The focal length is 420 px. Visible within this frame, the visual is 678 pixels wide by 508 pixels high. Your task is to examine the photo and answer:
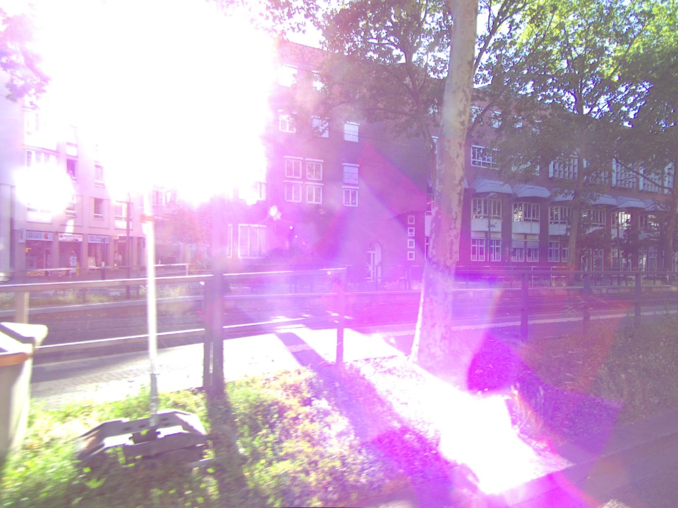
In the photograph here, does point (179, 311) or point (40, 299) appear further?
point (40, 299)

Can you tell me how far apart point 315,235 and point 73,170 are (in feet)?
66.9

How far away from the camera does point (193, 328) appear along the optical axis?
27.8 feet

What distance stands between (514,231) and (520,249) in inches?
76.2

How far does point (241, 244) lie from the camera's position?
2958cm

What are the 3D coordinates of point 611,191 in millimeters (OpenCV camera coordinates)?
(31981, -7106, 50807)

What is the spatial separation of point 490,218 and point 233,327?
36406 mm

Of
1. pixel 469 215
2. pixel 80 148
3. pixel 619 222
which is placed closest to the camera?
pixel 80 148

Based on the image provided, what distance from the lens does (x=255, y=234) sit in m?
30.1

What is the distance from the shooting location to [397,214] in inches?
1429

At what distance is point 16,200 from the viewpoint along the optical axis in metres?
29.2

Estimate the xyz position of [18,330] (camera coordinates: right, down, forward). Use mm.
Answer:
(-6399, 1467, 8014)

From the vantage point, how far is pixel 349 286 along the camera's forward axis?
17137 mm

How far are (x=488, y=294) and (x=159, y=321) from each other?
13.4 m

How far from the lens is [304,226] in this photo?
105 ft

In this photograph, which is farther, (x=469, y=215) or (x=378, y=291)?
(x=469, y=215)

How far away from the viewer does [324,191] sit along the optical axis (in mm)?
32833

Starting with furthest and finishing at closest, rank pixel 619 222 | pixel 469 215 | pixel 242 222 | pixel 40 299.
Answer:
pixel 619 222 > pixel 469 215 > pixel 242 222 > pixel 40 299

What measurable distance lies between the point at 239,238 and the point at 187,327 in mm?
21855

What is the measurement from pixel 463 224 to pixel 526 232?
28.8ft

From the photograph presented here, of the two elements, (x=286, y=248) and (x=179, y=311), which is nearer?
(x=179, y=311)

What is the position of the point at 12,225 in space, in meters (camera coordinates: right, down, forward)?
(-23.57, -1.95, 28.94)

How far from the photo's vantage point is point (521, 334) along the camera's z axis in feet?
20.5
